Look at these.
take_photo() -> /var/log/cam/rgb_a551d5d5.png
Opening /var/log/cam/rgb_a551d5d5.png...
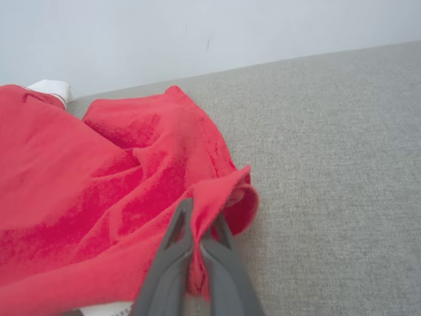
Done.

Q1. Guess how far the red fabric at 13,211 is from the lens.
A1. About 219 millimetres

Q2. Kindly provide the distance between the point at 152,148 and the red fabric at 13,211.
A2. About 131 millimetres

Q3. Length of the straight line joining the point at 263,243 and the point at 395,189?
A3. About 85 millimetres

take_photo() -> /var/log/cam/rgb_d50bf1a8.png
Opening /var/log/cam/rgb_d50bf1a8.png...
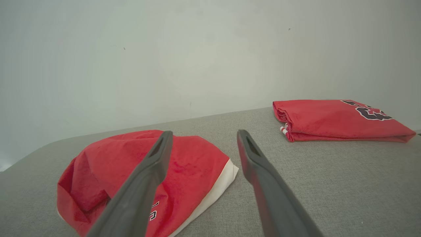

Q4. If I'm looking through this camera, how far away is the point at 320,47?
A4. About 525 millimetres

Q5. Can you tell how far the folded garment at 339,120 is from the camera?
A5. About 294 millimetres

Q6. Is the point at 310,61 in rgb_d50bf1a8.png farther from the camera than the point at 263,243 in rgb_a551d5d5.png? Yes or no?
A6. Yes

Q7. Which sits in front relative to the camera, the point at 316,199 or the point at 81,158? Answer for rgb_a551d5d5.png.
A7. The point at 316,199

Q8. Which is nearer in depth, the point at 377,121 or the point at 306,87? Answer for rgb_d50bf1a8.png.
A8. The point at 377,121

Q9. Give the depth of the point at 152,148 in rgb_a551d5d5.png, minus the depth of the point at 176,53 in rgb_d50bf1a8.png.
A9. -368 millimetres

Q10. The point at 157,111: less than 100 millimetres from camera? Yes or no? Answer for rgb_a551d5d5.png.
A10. No

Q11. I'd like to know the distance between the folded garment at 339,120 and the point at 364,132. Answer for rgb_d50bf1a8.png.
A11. About 43 millimetres

